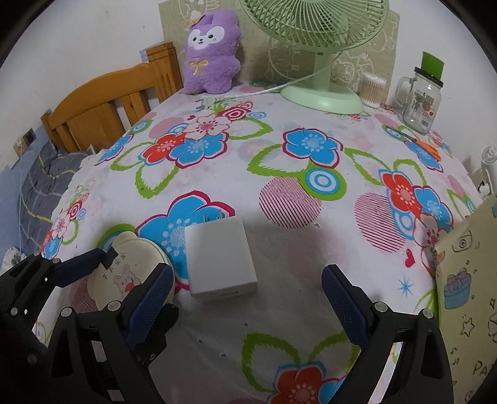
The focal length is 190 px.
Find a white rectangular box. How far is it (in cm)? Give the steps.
Location: (219, 259)
Edge pixels: (186, 267), (250, 253)
Span in the image = sqrt((250 - 186)^2 + (267 - 253)^2) = 66 px
True span: about 3.8 cm
Distance = focal length * true span / span in the image = 190 * 3.8 / 66 = 10.9 cm
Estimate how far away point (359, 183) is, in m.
0.167
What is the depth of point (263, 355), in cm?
8.9
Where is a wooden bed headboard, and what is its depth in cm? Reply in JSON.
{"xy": [106, 109], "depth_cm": 47.1}
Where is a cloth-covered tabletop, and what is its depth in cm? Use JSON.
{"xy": [217, 174], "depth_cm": 18.3}
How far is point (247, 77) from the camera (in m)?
0.394
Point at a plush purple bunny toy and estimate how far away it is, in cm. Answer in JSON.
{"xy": [211, 53], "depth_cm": 28.0}
